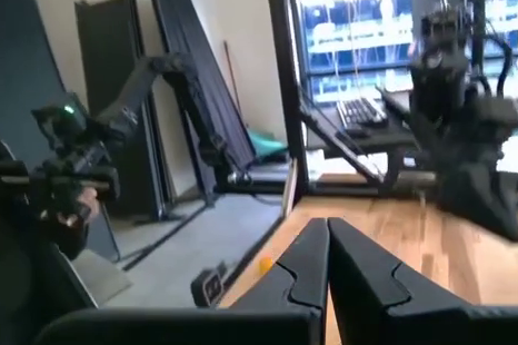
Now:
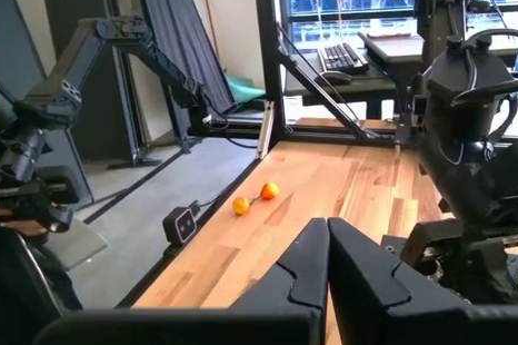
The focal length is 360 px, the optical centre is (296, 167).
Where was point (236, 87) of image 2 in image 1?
[258, 141]
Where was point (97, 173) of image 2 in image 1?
[123, 229]
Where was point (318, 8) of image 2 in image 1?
[335, 63]
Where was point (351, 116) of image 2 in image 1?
[373, 169]
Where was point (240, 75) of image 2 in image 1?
[262, 129]
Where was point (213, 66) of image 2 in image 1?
[236, 121]
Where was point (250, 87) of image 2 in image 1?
[272, 140]
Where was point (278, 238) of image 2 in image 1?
hidden
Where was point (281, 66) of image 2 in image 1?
[302, 121]
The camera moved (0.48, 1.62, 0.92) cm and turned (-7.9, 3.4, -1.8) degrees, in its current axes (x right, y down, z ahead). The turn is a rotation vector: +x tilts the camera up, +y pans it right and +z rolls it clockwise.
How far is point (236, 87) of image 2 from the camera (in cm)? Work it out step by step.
In image 1: (258, 141)
Lens distortion: small
Without the rotation = (258, 141) rotated by (7.9, -3.4, 1.8) degrees = (237, 88)
Disparity in x = 237 - 236 = 1 px, too small to triangulate
Depth by eye ≈ 382.7 cm
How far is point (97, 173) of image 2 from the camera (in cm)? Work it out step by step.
In image 1: (123, 229)
Lens distortion: small
Without the rotation = (123, 229) rotated by (7.9, -3.4, 1.8) degrees = (97, 174)
Disparity in y = 174 - 173 = 1 px, too small to triangulate
Depth by eye ≈ 282.3 cm
